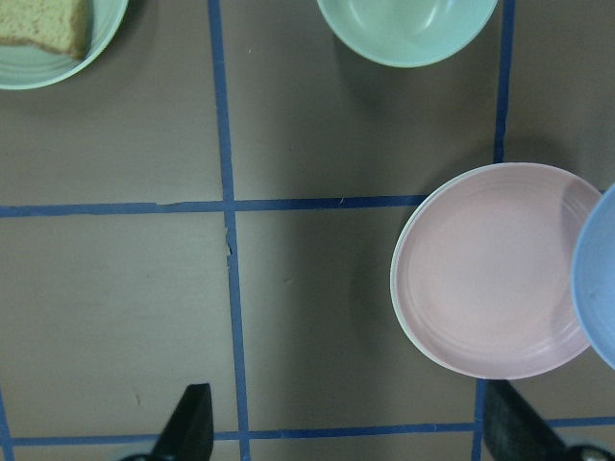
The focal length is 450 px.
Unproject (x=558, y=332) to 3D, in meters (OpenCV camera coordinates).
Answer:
(0.234, 0.095, 0.419)

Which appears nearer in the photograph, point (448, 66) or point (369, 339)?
point (448, 66)

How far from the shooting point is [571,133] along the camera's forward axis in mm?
395

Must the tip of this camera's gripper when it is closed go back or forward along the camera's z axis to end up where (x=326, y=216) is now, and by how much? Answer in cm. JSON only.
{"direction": "forward", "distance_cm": 24.7}

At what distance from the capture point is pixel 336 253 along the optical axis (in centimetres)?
41.5

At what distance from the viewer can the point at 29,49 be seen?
36.1cm

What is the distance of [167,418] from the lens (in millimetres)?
450

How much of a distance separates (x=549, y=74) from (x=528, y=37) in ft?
0.120

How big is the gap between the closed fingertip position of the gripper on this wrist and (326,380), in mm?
299

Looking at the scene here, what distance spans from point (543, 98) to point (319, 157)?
20.1 cm

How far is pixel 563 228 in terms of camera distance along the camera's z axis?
1.322 feet

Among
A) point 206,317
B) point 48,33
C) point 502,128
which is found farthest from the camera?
point 206,317

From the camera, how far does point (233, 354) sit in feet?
1.431

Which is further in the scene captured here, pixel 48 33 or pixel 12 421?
pixel 12 421

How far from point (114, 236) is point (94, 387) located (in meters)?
0.157

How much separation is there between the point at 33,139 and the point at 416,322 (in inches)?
14.91

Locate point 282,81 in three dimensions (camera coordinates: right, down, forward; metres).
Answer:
(-0.023, -0.129, 0.380)

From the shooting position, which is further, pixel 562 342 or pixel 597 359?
pixel 597 359

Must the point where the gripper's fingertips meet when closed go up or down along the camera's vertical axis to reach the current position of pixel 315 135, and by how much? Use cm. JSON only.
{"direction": "up", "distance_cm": 14.2}

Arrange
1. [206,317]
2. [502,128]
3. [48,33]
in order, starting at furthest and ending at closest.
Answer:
[206,317], [502,128], [48,33]

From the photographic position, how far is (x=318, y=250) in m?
0.415

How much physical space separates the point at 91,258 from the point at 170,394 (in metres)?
0.154

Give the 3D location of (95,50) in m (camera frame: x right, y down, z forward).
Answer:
(-0.167, -0.142, 0.346)

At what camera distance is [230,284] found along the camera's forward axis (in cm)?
42.0

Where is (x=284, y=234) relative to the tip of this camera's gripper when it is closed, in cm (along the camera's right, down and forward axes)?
(-3.6, -5.5, 25.0)

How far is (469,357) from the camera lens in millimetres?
426

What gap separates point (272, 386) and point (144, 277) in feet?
0.540
